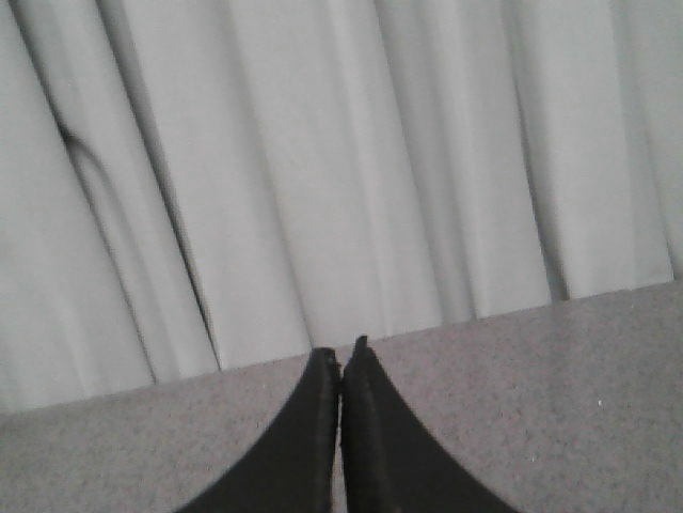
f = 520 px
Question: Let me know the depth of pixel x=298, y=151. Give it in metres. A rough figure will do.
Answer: The camera is 0.59 m from pixel x=298, y=151.

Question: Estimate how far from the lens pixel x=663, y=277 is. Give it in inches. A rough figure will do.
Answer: Somewhere near 25 in.

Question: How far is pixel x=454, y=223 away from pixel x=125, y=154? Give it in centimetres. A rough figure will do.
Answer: That's roughly 36 cm.

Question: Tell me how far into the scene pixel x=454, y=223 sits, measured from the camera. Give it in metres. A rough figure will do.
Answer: Roughly 0.61 m from the viewpoint.

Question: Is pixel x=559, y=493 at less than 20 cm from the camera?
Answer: no

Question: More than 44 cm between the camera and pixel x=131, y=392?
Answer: yes

